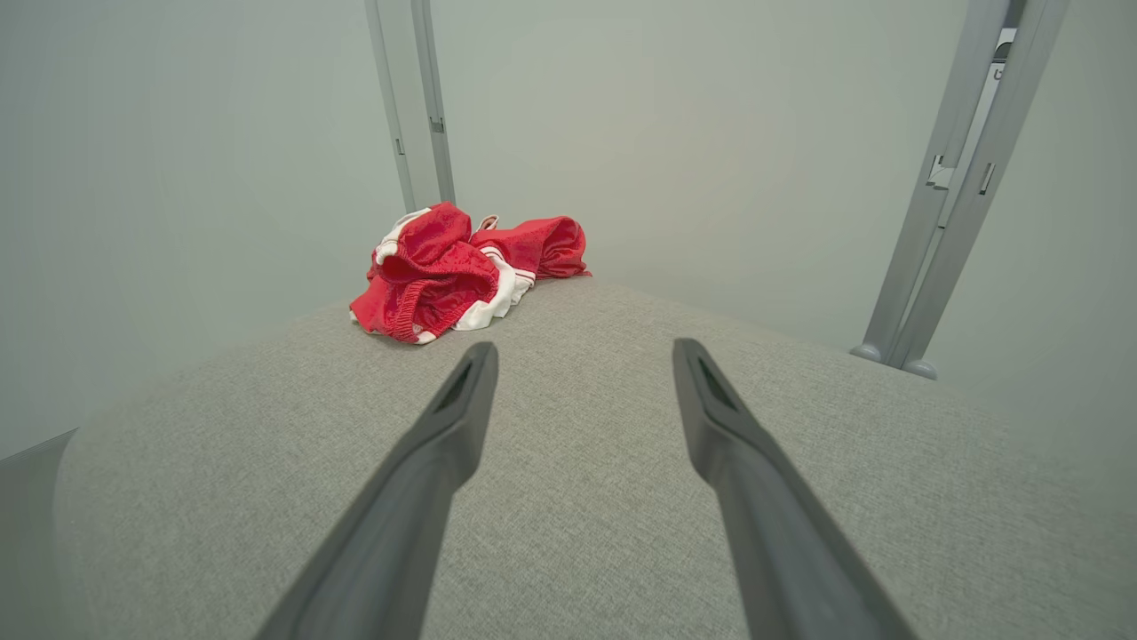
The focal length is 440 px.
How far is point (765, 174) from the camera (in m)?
0.632
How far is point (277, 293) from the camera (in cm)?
92.0
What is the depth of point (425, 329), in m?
0.402
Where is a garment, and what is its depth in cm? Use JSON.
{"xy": [451, 276], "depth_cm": 42.5}
